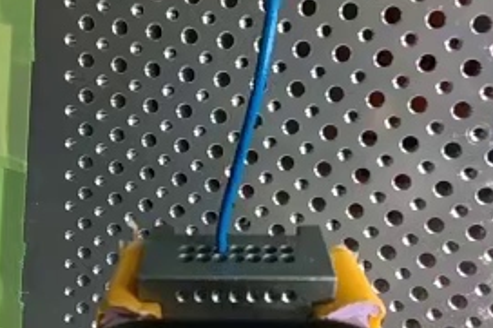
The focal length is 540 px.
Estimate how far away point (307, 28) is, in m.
0.272
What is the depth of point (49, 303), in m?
0.367
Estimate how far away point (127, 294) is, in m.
0.126
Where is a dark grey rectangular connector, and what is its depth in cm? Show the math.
Location: (265, 281)
Endpoints: (140, 274), (334, 272)
Size in the image = √((334 − 140)² + (274 − 272)²) = 194 px
Actual size ≈ 4.3 cm
Distance = focal length × actual size / size in the image = 540 × 4.3 / 194 = 12.0 cm
